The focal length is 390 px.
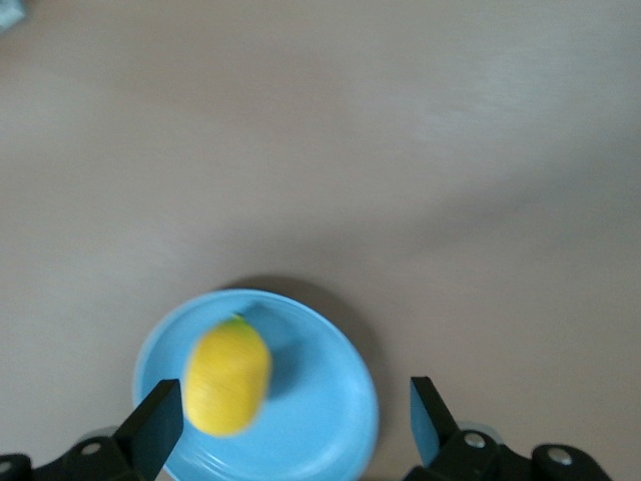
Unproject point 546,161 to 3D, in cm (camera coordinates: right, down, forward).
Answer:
(15.9, -5.7, 27.3)

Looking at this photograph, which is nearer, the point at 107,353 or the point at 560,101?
the point at 560,101

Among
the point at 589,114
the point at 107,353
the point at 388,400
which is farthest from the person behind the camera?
the point at 107,353

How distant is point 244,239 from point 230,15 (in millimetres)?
169

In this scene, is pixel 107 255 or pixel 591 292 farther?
pixel 107 255

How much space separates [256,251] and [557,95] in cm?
24.5

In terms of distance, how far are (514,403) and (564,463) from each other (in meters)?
0.242

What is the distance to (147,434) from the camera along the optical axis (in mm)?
119

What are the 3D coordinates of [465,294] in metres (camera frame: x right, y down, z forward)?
(0.108, 0.040, 0.295)

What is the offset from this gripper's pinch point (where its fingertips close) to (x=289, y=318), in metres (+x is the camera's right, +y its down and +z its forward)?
(-0.015, -0.001, 0.138)

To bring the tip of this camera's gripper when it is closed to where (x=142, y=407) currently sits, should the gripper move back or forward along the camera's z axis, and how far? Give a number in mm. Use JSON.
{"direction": "back", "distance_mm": 39}

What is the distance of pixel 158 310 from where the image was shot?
0.329 metres

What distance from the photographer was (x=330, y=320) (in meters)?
0.313

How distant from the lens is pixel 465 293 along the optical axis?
0.295 meters

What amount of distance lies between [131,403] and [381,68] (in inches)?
13.79

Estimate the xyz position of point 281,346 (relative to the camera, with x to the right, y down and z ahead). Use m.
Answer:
(-0.033, 0.084, 0.311)

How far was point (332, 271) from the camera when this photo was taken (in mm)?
306

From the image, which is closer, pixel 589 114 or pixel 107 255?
pixel 589 114

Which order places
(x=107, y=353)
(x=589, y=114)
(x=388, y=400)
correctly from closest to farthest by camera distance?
(x=589, y=114) → (x=388, y=400) → (x=107, y=353)

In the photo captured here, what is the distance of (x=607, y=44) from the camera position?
0.257 m

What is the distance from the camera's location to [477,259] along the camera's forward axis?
0.951ft

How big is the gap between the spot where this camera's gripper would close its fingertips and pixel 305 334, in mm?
141

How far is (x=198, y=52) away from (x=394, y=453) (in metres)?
0.358

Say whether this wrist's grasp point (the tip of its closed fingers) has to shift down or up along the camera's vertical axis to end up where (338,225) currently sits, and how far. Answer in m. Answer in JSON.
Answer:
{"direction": "up", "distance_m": 0.072}

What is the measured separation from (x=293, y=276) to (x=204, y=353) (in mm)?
88

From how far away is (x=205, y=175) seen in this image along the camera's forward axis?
1.007 ft

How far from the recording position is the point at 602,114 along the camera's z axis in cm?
26.4
